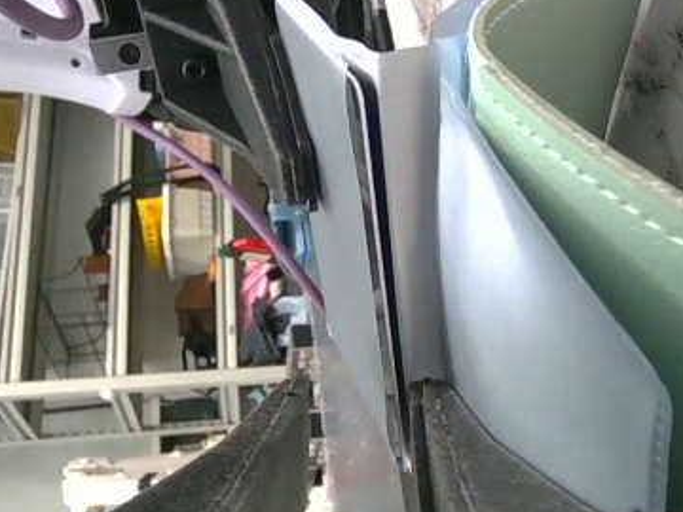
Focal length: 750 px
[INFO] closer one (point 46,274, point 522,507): Point 522,507
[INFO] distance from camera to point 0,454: 243.7 cm
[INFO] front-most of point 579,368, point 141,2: Point 579,368
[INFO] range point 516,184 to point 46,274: 254.3 cm
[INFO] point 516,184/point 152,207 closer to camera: Point 516,184
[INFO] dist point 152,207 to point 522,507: 245.5 cm
